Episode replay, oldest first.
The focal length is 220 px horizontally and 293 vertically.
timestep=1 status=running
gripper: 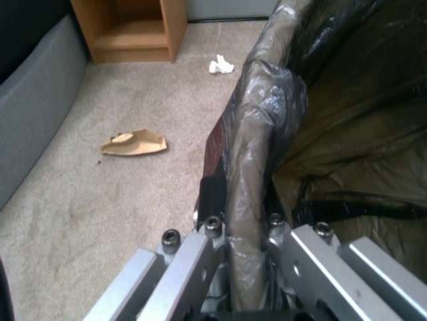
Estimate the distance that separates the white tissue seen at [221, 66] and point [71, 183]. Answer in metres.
approximately 0.67 m
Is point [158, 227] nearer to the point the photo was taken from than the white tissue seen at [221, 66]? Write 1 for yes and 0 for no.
1
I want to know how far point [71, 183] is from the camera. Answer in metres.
approximately 0.71 m
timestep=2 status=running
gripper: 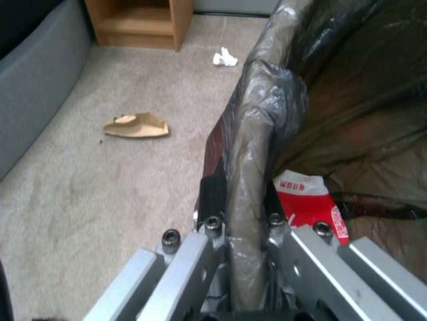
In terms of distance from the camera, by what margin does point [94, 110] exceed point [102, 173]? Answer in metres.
approximately 0.15 m
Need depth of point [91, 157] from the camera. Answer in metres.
approximately 0.73 m
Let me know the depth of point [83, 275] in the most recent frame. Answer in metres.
approximately 0.53 m
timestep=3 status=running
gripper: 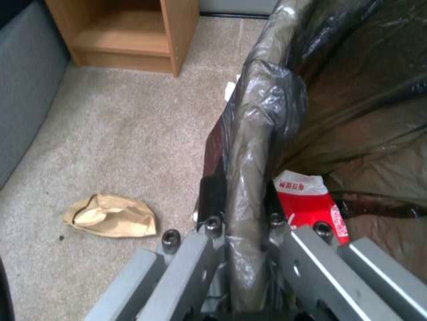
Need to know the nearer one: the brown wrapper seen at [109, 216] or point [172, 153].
the brown wrapper seen at [109, 216]
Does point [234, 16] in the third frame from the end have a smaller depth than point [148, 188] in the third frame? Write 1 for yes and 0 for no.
0
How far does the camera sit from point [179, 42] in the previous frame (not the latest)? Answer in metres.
approximately 1.04 m
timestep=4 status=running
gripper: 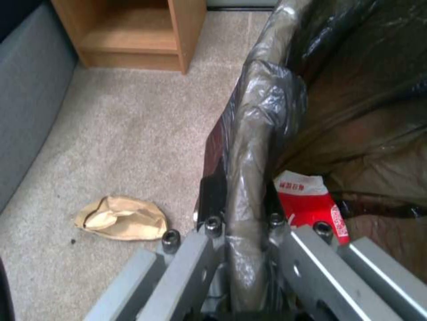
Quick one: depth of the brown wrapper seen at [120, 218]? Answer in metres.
approximately 0.48 m
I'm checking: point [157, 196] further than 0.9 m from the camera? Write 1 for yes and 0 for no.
0
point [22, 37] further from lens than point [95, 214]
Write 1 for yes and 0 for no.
1
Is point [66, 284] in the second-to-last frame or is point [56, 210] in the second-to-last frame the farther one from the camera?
point [56, 210] in the second-to-last frame
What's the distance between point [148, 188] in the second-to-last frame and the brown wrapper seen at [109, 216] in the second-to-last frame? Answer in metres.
approximately 0.12 m
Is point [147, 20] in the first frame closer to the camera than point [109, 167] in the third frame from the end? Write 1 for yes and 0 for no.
0
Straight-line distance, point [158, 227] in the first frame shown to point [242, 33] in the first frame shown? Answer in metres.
approximately 0.87 m
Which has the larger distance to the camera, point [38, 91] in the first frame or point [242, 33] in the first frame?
point [242, 33] in the first frame
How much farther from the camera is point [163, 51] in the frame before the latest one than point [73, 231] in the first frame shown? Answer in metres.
0.10 m
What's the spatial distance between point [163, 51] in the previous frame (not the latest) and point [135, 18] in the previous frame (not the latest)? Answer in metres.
approximately 0.22 m
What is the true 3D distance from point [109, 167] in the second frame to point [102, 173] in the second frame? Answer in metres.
approximately 0.03 m
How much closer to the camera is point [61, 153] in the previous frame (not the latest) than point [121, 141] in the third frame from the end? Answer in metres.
0.11 m
